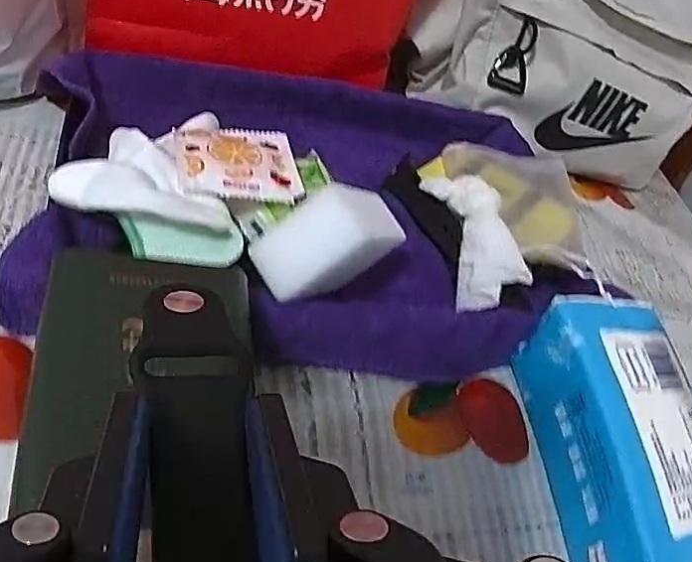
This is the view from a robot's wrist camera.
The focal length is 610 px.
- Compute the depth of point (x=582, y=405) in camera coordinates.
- 0.281 meters
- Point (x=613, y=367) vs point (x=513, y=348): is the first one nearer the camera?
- yep
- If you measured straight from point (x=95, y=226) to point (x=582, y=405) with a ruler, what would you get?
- 0.246 meters
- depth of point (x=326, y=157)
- 0.413 meters
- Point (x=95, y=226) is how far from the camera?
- 0.257 meters
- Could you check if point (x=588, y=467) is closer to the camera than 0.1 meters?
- nope
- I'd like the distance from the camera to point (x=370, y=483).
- 0.266 meters
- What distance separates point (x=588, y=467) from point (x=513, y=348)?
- 0.081 meters
